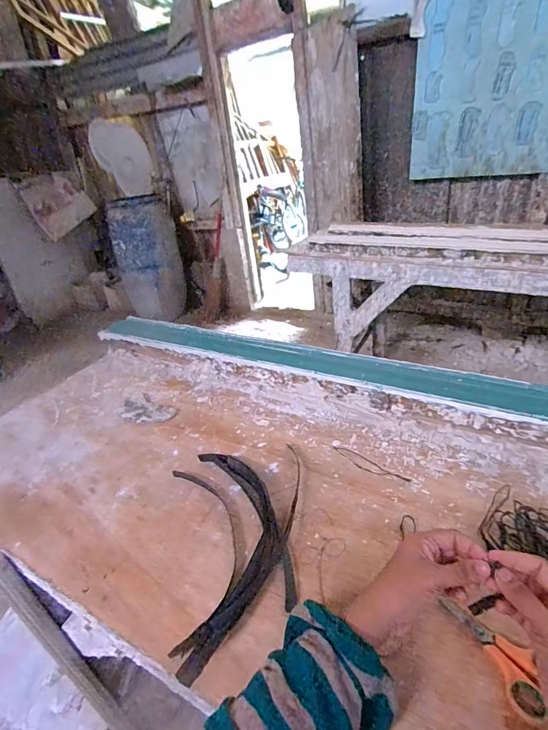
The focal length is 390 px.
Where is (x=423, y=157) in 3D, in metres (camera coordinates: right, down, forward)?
(0.796, -1.109, 2.074)

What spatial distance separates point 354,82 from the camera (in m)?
1.869

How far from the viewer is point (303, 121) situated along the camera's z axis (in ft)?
7.480

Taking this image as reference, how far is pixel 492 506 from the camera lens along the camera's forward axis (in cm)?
50.9

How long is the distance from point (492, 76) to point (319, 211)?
102.9 centimetres

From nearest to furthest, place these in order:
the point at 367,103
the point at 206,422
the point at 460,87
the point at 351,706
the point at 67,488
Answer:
the point at 351,706 → the point at 67,488 → the point at 206,422 → the point at 460,87 → the point at 367,103

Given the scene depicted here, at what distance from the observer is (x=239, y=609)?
429 millimetres

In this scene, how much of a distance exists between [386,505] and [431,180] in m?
2.140

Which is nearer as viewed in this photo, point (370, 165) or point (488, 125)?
point (488, 125)

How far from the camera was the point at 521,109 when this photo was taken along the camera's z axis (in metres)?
1.776

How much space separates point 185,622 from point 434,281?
4.304ft

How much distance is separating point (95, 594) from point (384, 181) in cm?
239.6

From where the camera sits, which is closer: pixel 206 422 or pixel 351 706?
pixel 351 706

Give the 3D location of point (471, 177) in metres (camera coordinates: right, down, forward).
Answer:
(1.038, -0.988, 2.047)

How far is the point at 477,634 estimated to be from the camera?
1.272 ft

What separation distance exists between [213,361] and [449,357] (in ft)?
5.879

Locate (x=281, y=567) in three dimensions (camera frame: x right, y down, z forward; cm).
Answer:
(0.9, 24.3, 46.6)

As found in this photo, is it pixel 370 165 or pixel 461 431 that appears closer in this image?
pixel 461 431

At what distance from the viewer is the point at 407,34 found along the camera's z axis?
1866 millimetres

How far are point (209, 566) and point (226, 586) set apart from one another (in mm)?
37

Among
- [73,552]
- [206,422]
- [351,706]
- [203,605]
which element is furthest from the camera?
[206,422]

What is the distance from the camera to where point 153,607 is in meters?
0.445

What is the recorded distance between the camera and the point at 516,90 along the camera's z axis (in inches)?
68.85
